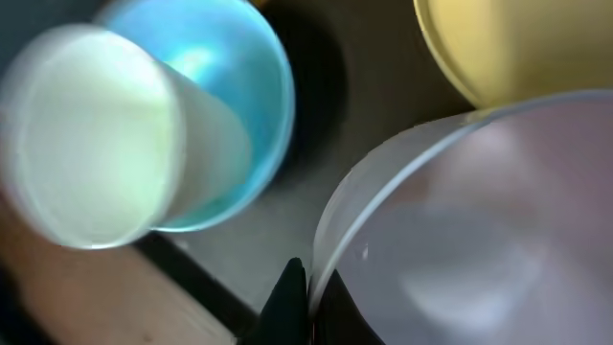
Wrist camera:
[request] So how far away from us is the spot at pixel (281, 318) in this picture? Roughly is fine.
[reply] Roughly 62 millimetres from the viewpoint.
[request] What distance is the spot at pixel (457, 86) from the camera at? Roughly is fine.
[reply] Close to 150 millimetres.
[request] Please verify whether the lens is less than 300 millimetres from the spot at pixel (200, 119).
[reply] Yes.
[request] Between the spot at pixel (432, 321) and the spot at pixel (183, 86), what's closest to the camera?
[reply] Pretty sure it's the spot at pixel (183, 86).
